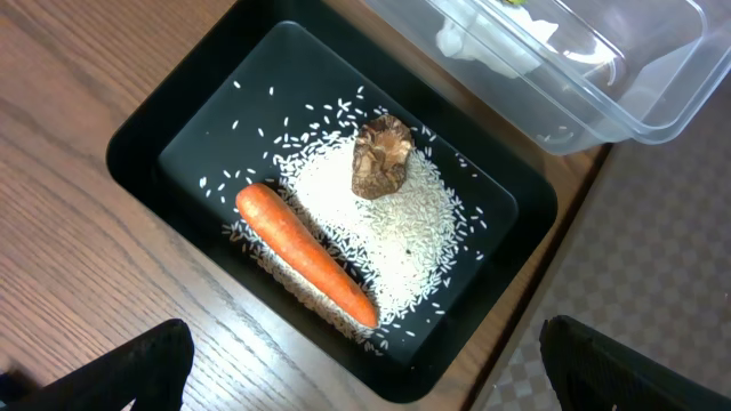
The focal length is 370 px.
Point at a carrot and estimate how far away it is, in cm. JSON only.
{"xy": [267, 215], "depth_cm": 25.3}
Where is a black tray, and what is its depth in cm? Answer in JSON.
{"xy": [176, 144], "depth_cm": 28.4}
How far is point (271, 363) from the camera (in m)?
0.276
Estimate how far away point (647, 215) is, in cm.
30.1
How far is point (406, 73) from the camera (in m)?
0.268
